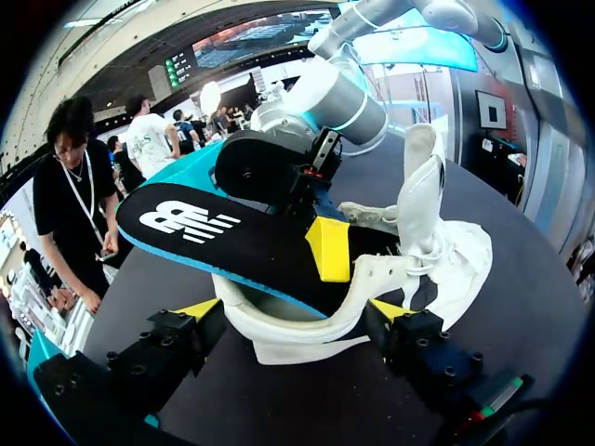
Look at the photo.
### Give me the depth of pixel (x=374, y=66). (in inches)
Around 110.4 inches

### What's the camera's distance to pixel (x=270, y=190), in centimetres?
Around 18.8 centimetres

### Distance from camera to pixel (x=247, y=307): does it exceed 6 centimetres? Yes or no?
Yes

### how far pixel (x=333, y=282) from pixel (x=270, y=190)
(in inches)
Around 4.4 inches

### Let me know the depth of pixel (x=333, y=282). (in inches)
Around 4.5 inches

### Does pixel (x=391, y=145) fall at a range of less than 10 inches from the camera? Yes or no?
No

